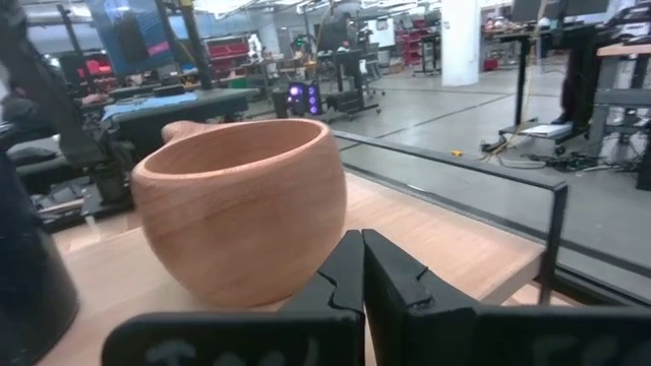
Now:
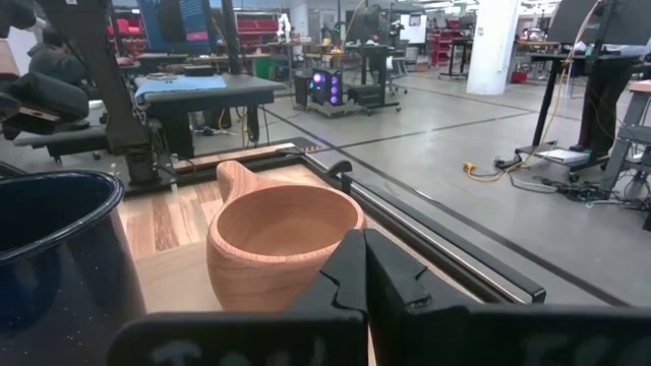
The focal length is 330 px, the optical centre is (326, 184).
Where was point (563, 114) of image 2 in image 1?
[538, 92]
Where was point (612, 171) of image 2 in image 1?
[596, 137]
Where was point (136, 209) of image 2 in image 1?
[110, 229]
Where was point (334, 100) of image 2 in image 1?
[313, 110]
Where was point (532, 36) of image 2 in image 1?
[497, 24]
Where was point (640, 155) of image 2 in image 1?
[620, 117]
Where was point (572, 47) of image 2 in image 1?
[536, 24]
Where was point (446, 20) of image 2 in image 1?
[412, 21]
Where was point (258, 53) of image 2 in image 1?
[233, 76]
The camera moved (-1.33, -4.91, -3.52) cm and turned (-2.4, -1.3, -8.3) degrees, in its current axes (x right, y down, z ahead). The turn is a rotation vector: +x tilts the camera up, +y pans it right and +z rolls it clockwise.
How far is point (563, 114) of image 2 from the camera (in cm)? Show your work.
Same point in image 1: (538, 92)
Lens distortion: small
Without the rotation = (538, 92) rotated by (2.4, 1.3, 8.3) degrees = (564, 109)
Parallax in y = 109 − 114 = -5 px, too small to triangulate
Depth ≈ 386.8 cm
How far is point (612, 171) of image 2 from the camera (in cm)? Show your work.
Same point in image 1: (596, 137)
Lens distortion: small
Without the rotation = (596, 137) rotated by (2.4, 1.3, 8.3) degrees = (615, 163)
Parallax in y = 163 − 171 = -8 px, too small to triangulate
Depth ≈ 234.2 cm
